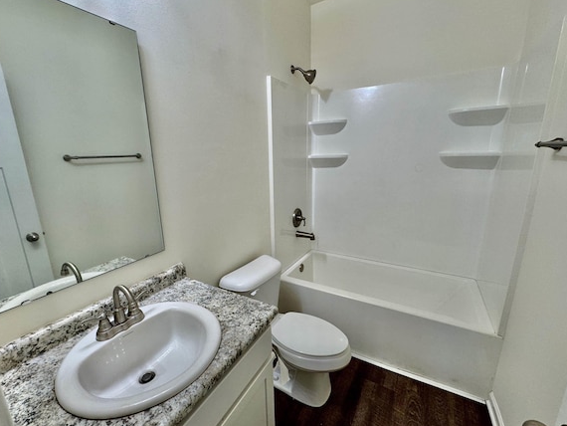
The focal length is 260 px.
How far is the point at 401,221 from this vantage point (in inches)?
88.6

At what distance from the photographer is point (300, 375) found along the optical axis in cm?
155

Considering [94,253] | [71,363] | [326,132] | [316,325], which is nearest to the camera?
[71,363]

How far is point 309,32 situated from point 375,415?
2.77 meters

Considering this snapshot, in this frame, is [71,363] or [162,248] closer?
[71,363]

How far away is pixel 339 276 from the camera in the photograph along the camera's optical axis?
2.49m

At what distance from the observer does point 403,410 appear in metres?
1.49

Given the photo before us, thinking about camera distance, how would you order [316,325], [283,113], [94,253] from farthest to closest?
1. [283,113]
2. [316,325]
3. [94,253]

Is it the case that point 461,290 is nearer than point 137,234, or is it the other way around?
point 137,234

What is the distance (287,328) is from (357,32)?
7.45 feet

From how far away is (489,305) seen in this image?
1.69 m

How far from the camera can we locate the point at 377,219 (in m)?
2.33

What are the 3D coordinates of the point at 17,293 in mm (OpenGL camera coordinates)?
(-772, -232, -715)

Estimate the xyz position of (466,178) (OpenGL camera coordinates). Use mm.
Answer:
(1337, 252, -1991)

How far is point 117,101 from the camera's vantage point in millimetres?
930

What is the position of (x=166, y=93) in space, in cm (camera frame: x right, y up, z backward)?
(-50, 51, -109)

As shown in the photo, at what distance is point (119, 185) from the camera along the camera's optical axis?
38.0 inches

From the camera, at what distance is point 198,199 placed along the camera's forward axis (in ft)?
4.19

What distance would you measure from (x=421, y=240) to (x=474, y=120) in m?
0.95

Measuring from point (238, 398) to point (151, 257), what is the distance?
637 millimetres

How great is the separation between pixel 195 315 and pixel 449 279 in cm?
203

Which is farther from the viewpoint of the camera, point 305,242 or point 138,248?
point 305,242

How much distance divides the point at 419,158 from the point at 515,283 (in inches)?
42.8
